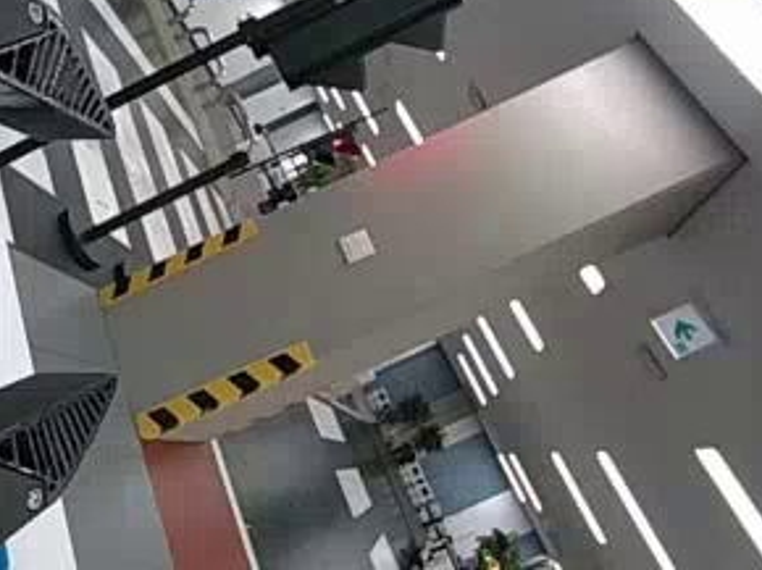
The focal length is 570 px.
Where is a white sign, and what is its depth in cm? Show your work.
Position in the image: (684, 332)
Endpoints: (670, 310), (696, 349)
Span in pixels = √((696 - 670)² + (349 - 310)²) = 47 px
Physical span ≈ 22.6 cm
Depth = focal length × physical span / span in pixels = 570 × 22.6 / 47 = 274.1 cm
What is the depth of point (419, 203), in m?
2.46
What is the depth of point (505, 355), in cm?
752.9
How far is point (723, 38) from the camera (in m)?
2.04
